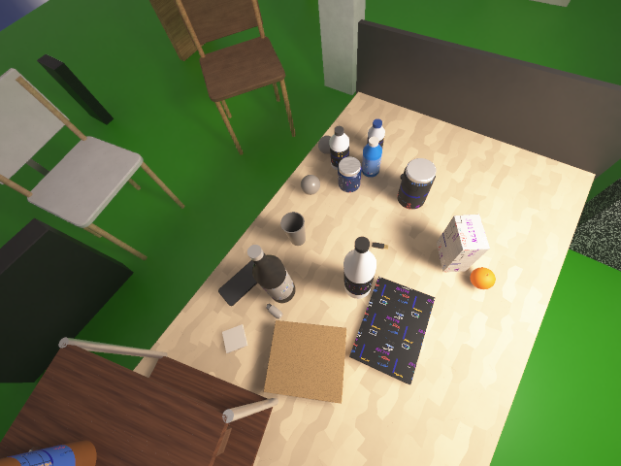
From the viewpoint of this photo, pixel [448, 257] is 0.794 m away.
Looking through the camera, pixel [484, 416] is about 0.690 m away.
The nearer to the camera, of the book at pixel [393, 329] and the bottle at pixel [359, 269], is the bottle.
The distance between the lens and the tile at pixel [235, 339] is 0.822 m.
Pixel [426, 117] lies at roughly 1.106 m from the camera.
